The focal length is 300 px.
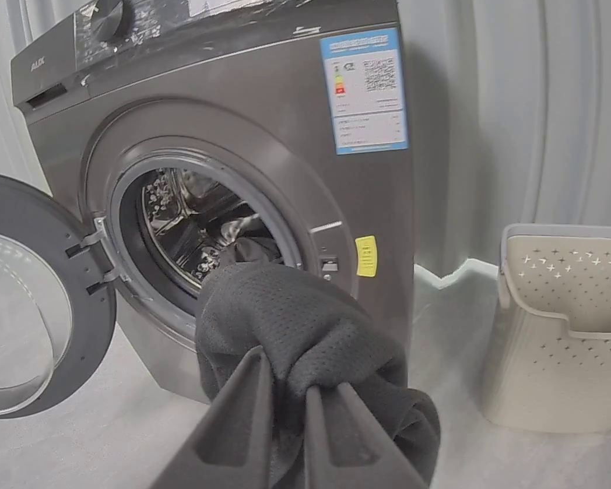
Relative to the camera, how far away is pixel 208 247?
2.650 feet

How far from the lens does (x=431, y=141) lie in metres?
0.766

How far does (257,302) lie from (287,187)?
25.1 cm

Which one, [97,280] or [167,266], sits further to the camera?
[167,266]

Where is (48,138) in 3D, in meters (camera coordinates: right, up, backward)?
(-0.421, 0.158, -0.373)

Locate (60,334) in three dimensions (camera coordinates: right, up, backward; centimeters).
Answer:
(-41.8, -17.5, -43.1)

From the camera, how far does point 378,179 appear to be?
11.60 inches

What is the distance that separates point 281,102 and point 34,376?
2.100ft

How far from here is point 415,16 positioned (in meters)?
0.607

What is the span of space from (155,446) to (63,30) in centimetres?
85.4

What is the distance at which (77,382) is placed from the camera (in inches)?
18.68

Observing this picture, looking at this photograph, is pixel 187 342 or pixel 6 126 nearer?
pixel 187 342

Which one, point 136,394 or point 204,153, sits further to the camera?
point 136,394

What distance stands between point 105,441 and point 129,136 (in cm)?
76.3

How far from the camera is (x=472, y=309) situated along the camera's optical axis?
2.790ft

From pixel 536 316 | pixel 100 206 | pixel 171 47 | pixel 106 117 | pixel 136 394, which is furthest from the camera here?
pixel 136 394

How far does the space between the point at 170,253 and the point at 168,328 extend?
0.569ft

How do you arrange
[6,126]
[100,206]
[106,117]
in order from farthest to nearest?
[6,126] → [100,206] → [106,117]

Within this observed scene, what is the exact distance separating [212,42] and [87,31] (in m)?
0.192

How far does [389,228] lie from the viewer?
323 millimetres

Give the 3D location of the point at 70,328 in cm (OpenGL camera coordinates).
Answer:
(-40.7, -16.6, -44.6)

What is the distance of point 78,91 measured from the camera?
0.308m

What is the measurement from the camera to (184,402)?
2.384 feet
